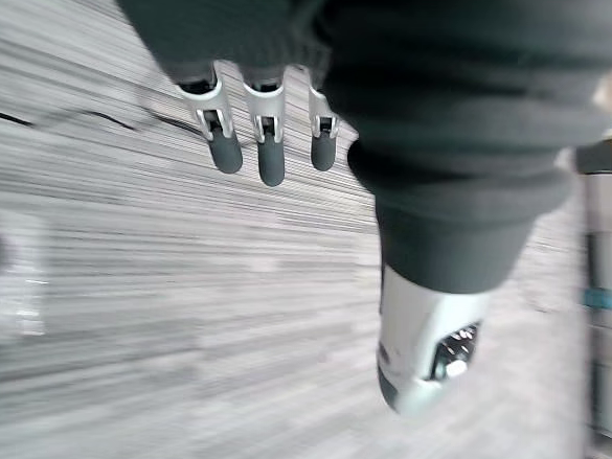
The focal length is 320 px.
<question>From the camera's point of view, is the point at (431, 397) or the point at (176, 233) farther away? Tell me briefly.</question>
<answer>The point at (176, 233), it's more distant.</answer>
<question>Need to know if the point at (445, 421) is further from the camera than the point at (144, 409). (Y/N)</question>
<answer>Y</answer>
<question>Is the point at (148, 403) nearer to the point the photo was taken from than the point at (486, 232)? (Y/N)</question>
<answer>N</answer>
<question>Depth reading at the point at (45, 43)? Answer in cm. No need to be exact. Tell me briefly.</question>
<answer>Its depth is about 52 cm.</answer>
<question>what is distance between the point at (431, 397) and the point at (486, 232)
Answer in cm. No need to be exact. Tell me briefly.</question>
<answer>Looks like 8 cm.</answer>
